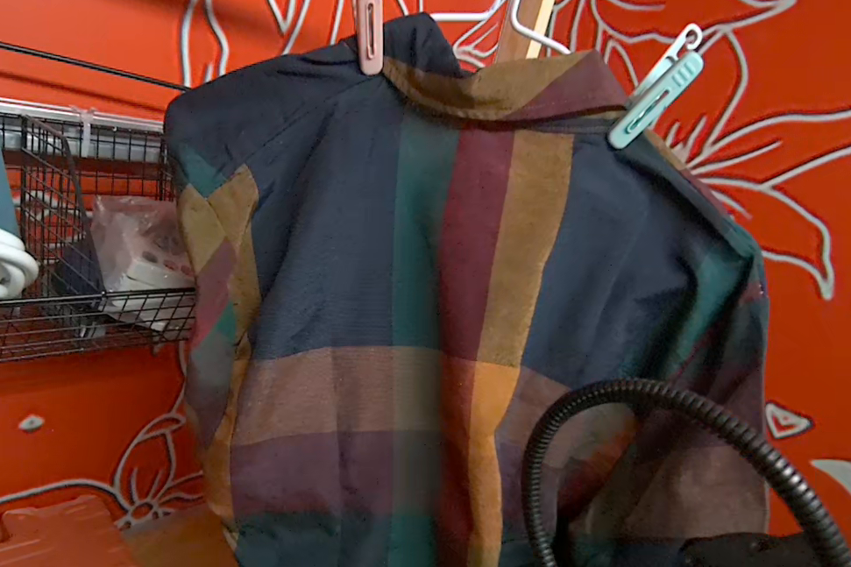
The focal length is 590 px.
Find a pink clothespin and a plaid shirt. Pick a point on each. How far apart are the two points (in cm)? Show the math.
Pink clothespin: at (363, 46), depth ~ 33.4 cm
Plaid shirt: at (445, 261), depth ~ 35.8 cm
Difference across the image ~ 12.2 cm
Depth difference = 35.8 - 33.4 = 2.4 cm
Total distance = sqrt(difference across the image**2 + depth difference**2) = sqrt(12.2**2 + 2.4**2) = 12.4 cm
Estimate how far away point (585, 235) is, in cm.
36.0
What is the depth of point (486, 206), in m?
0.353
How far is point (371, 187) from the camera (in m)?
0.361
